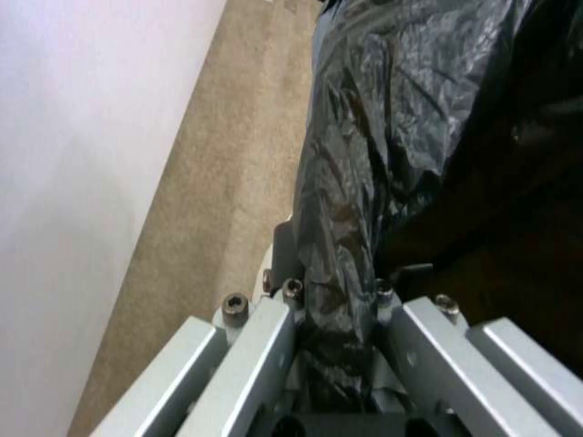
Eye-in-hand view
Query: which is nearer, the crinkled bag at (340,230) or the point at (125,377)
Result: crinkled bag at (340,230)
Query: which is nearer, the point at (364,159) or the point at (159,301)
Result: point at (364,159)
Query: which is nearer, the point at (119,88) or the point at (26,168)
Result: point at (26,168)
Query: which is nearer, the point at (154,226) or the point at (13,240)
Result: point at (13,240)
Query: Checking: how far is the crinkled bag at (340,230) from the point at (125,377)? [centimetres] Leave out the unit.
Result: 43.3
Query: Roughly how far is the point at (26,168) from the point at (159,301) in the actual scene? [centimetres] Leave out the unit.
Result: 26.8
Query: Please estimate how far the point at (13,240) lies from the point at (119,88). [centimetres] Leave out the unit.
Result: 18.0
Query: What's the straight distance from the point at (154,226) over to the point at (364,159)? [centimetres] Leave out the unit.
Result: 49.9
